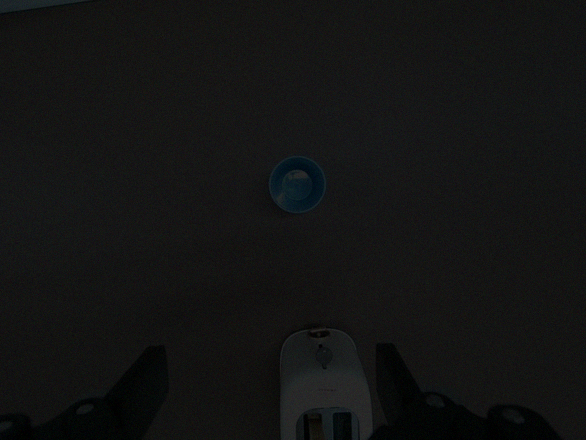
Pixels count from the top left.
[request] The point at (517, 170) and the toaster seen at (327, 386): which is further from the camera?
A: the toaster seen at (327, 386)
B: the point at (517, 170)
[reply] B
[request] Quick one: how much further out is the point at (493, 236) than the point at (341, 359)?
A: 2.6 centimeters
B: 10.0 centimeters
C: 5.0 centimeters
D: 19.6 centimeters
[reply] B
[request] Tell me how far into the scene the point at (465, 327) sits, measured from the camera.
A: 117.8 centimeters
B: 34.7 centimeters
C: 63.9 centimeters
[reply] C
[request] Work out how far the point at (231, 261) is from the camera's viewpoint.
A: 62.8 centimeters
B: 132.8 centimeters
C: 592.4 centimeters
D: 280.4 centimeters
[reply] A
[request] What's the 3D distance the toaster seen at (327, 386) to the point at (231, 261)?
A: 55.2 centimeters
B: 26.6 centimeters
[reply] B
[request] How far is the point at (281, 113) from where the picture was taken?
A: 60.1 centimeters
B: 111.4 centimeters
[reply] A
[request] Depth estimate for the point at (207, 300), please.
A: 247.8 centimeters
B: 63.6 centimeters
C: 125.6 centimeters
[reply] B
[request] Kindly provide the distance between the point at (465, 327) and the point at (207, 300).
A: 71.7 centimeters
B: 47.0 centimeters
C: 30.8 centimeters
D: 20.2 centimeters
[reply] B
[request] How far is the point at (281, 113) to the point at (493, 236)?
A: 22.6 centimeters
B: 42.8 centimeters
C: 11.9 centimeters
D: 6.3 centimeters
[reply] B
